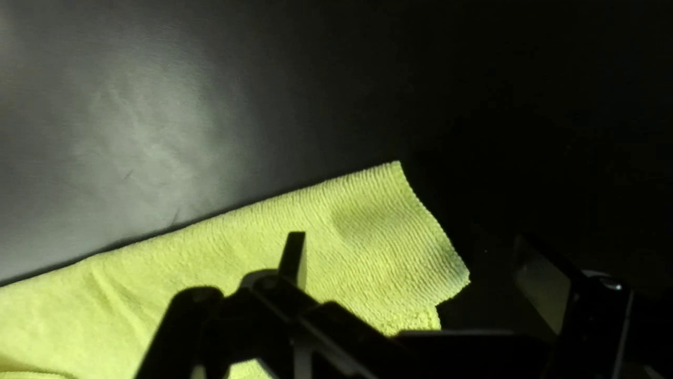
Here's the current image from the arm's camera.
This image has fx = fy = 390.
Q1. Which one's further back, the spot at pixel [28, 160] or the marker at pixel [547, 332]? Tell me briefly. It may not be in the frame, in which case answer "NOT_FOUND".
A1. NOT_FOUND

Q2. Can you see the cloth? (yes/no)
A2. Yes.

Q3. In three-dimensional space, how far apart are the spot at pixel [600, 204] and the spot at pixel [309, 142]? Tell me briefly.
A3. Somewhere around 0.127 m.

